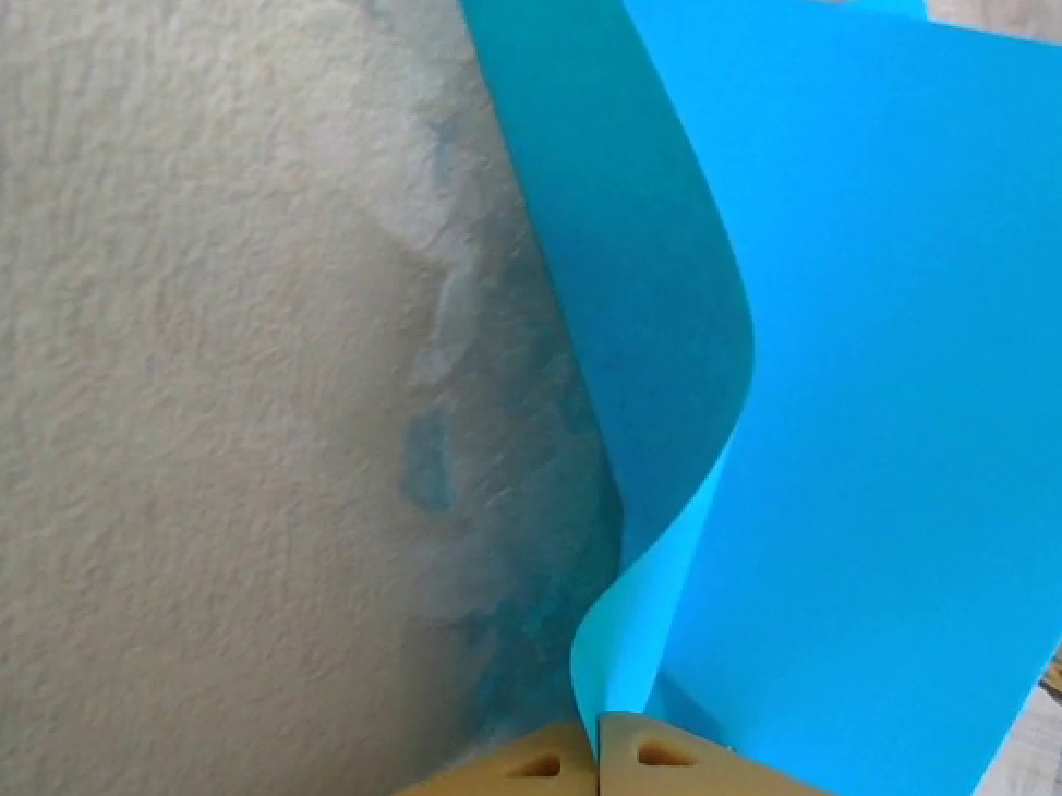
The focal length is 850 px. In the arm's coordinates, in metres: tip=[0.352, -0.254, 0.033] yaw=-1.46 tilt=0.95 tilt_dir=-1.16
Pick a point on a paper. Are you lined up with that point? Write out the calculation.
Paper: at (945, 363)
Spot straight below the gripper: (493, 710)
Gap right in the picture ≈ 0.031 m
Gap up in the picture ≈ 0.042 m
Picture right, in the arm's axes = (cos(yaw), sin(yaw)) = (cos(-1.46), sin(-1.46)) = (0.111, -0.994)
Picture up, in the arm's axes = (-sin(yaw), cos(yaw)) = (0.994, 0.111)
Move = gap right × picture right + gap up × picture up = 0.031 × (0.111, -0.994) + 0.042 × (0.994, 0.111) = (0.045, -0.026) m
New position = tip + move = (0.352, -0.254) + (0.045, -0.026) = (0.397, -0.280) m
Length of the move = √(0.045² + (-0.026)²) = 0.052 m
Lined up (within 0.02 m)? 0.052 ≥ 0.02, so no
